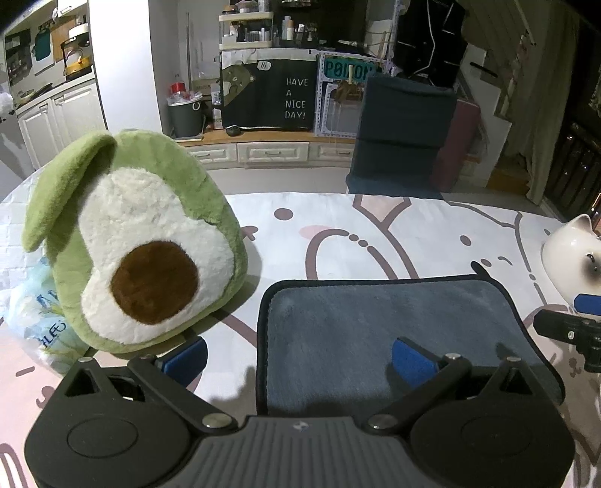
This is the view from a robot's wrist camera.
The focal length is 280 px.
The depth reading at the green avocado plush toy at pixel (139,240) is 0.178 meters.
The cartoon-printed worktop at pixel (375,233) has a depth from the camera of 0.345 meters.
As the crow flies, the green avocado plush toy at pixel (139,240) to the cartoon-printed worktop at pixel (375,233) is 0.271 meters.
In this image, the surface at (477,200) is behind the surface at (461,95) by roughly 0.476 meters.
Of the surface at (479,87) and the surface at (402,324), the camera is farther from the surface at (479,87).
